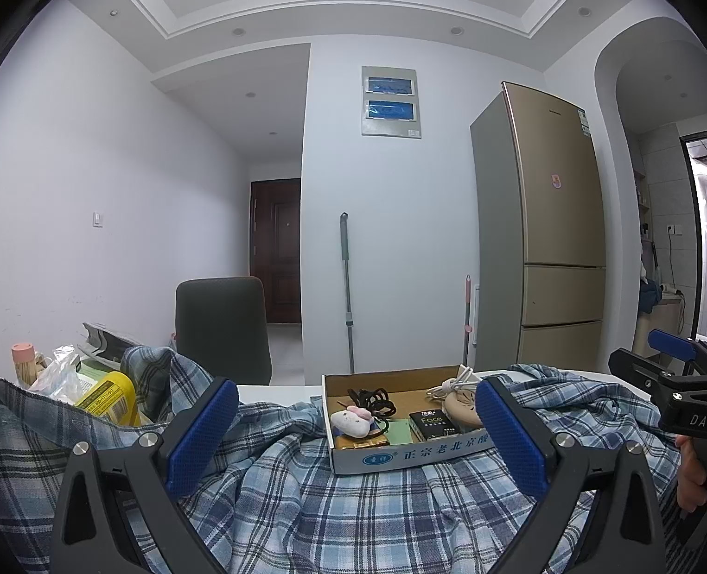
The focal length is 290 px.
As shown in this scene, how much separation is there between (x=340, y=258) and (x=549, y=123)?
123.0 centimetres

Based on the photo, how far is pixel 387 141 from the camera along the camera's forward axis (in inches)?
54.53

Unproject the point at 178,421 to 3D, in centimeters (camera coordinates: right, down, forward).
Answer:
(-5.7, 4.3, 7.2)

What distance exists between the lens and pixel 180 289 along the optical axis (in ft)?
2.855

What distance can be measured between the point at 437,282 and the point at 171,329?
2134 mm

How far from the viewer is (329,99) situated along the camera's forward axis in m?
1.357

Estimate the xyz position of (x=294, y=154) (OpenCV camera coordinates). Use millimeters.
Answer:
(-845, -1894, 3685)

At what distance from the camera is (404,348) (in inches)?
58.17

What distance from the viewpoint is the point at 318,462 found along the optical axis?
0.910 feet

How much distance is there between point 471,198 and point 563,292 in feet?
2.348

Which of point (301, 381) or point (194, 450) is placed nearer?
point (194, 450)

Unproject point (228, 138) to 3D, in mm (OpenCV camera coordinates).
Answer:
(-1516, -1806, 2880)

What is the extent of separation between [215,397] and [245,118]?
3143 mm

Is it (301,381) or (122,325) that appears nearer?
(122,325)

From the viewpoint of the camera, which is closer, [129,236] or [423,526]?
[423,526]

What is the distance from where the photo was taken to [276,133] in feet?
9.599

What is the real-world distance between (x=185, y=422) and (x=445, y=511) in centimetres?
24.0

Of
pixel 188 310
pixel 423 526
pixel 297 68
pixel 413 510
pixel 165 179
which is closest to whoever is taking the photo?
pixel 423 526

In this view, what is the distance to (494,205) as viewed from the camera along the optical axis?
47.29 inches

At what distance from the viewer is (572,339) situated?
0.969 m

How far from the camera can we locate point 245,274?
12.948 feet

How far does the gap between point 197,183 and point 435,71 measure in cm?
234.6

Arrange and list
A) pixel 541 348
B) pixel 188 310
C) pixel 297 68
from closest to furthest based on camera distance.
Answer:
pixel 188 310 → pixel 541 348 → pixel 297 68
